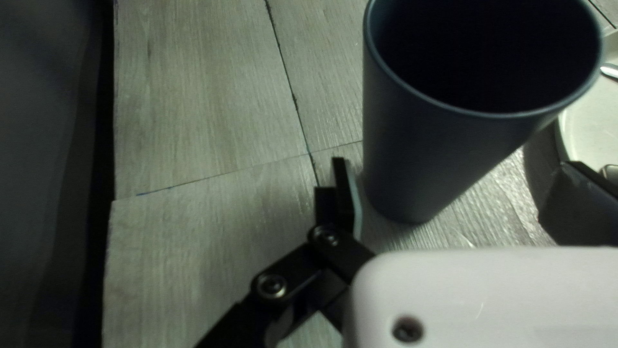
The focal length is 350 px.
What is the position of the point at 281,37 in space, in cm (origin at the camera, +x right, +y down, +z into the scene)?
(-2.5, -13.8, 35.1)

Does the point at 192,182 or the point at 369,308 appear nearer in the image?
the point at 369,308

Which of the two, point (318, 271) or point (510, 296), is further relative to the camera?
point (318, 271)

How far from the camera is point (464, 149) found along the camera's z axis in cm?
13.4

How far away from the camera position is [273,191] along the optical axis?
277mm

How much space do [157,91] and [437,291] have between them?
0.331 meters

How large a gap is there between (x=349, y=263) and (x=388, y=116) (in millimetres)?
71

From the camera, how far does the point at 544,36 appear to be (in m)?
0.142

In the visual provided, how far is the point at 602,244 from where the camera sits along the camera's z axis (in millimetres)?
118

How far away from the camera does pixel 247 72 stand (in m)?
0.334

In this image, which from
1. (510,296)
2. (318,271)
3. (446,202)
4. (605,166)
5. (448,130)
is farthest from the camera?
(605,166)

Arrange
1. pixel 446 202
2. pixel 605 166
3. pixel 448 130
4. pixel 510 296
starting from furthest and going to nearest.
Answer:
1. pixel 605 166
2. pixel 446 202
3. pixel 448 130
4. pixel 510 296

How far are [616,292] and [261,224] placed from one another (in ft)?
0.715

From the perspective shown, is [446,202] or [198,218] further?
[198,218]

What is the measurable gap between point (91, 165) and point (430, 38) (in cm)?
28.8

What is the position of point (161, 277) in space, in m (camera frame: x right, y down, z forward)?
(-0.106, 0.076, 0.252)

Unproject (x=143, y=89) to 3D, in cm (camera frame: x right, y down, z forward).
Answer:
(-15.9, -8.2, 33.8)

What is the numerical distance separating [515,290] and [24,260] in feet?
0.982

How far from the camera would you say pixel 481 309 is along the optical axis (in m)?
0.067

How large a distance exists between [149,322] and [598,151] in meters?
0.354

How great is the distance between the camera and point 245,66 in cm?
33.8

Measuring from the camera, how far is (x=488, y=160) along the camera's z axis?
0.469 feet

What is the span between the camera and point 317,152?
0.290m
